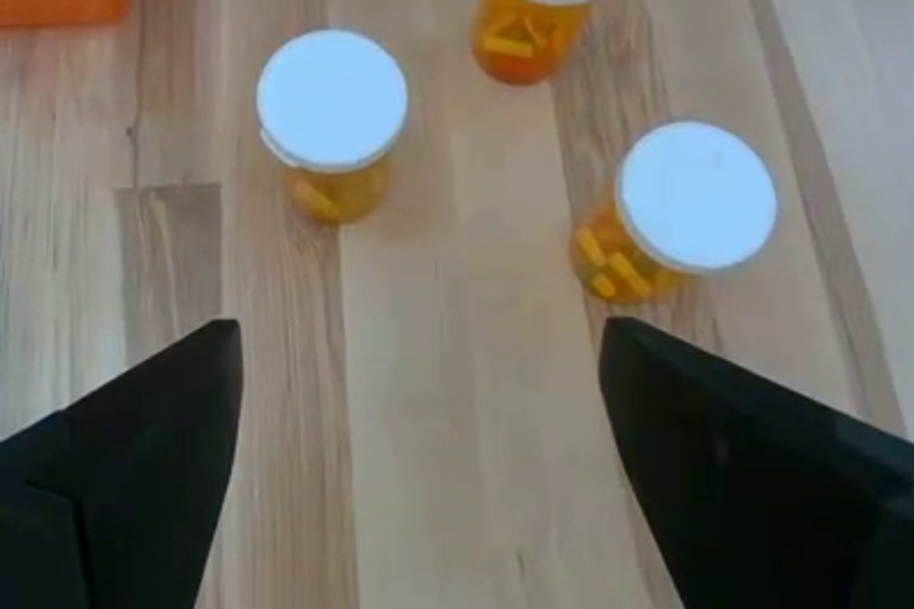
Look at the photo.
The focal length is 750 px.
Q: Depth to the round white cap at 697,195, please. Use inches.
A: 8.4
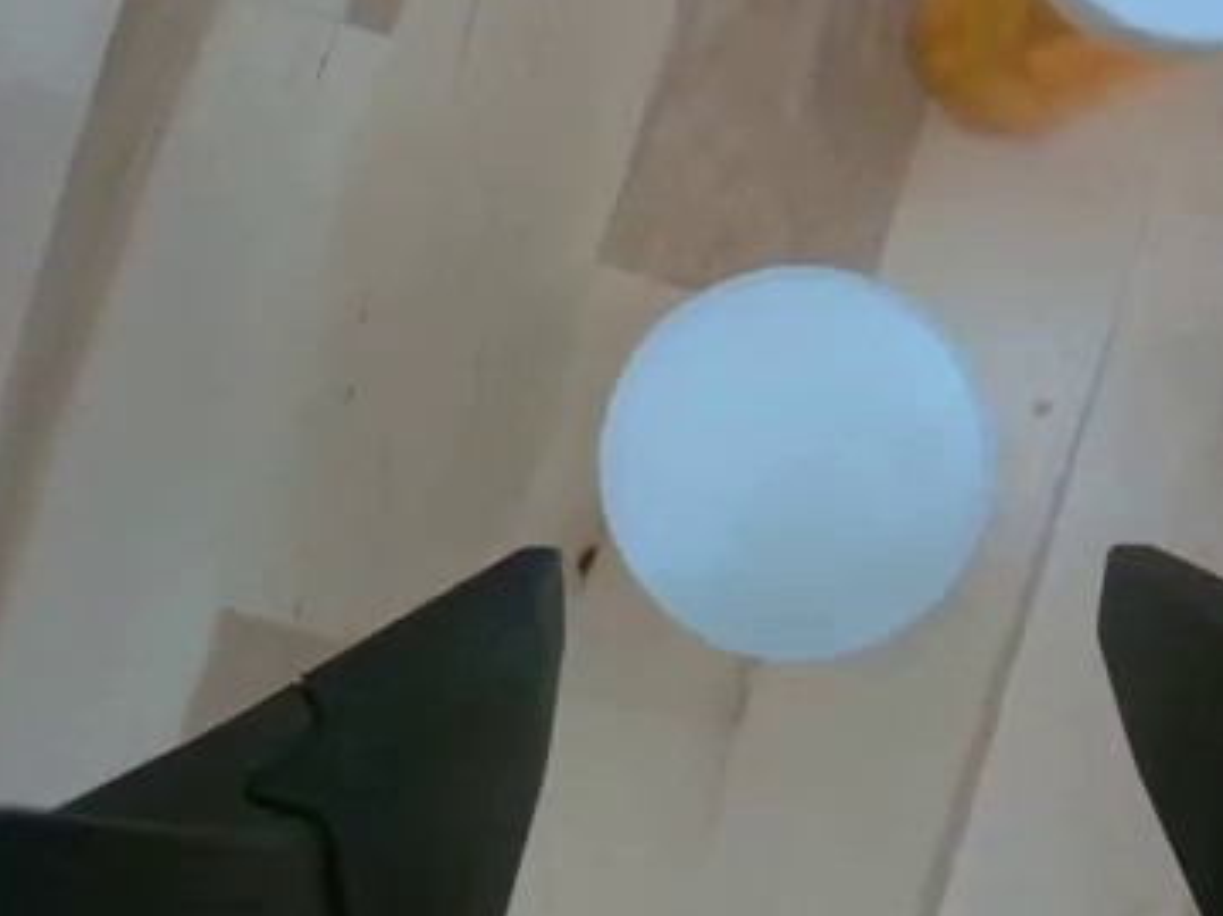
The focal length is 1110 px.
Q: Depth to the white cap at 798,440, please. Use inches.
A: 4.9
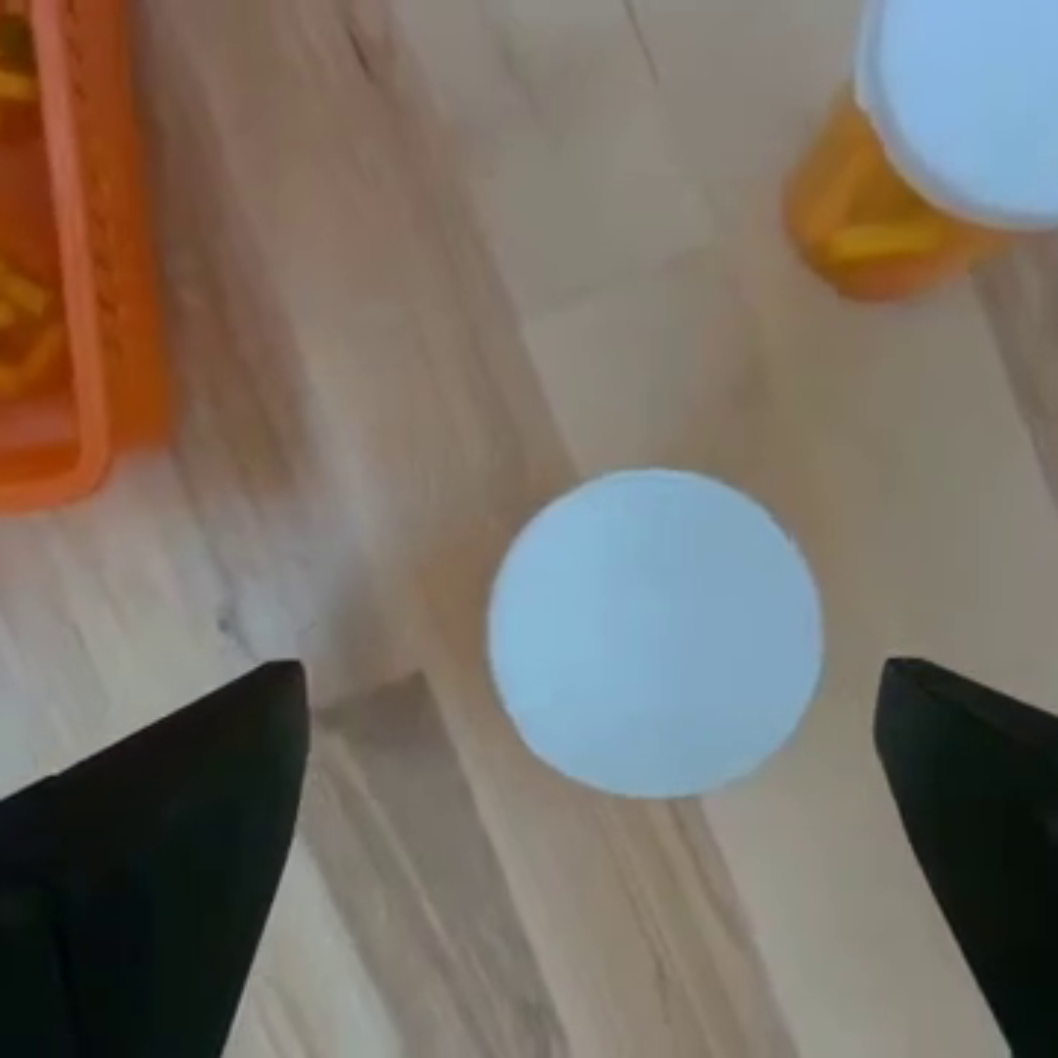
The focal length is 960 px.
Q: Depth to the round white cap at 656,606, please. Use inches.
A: 5.0
